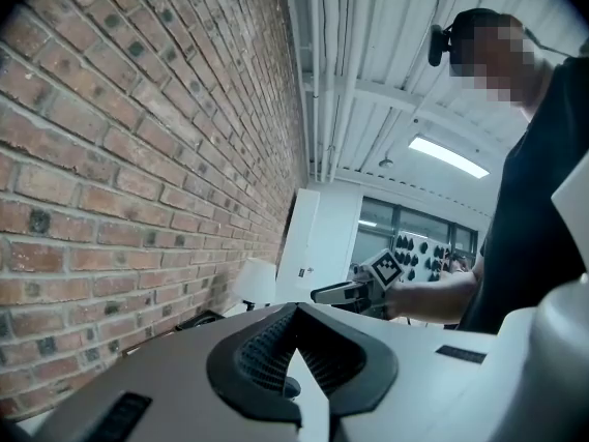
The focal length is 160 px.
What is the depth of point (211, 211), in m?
0.552
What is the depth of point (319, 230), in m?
2.867
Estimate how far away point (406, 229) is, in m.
3.166
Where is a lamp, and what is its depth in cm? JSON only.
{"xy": [256, 282], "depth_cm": 65.9}
